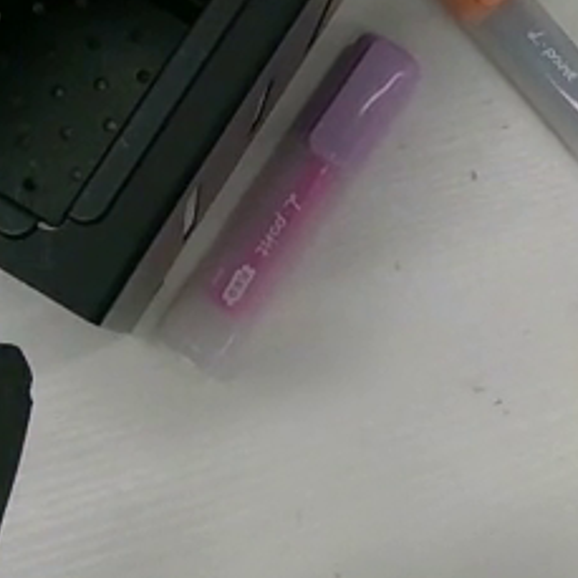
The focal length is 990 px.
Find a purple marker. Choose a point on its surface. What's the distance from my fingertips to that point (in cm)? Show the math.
Where the fingertips would meet: at (319, 370), depth ≈ 14.9 cm
Purple marker: at (296, 198), depth ≈ 29.6 cm
Ahead = object depth - fingertip depth = 29.6 - 14.9 = 14.7 cm
Right of the fingertips ≈ -1.2 cm
Down from the fingertips ≈ -3.5 cm
Distance = sqrt(ahead^2 + right^2 + down^2) = sqrt(14.7^2 + (-1.2)^2 + (-3.5)^2) = 15.2 cm
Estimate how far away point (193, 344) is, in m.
0.292
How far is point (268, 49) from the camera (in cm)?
18.1
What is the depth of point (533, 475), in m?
0.316
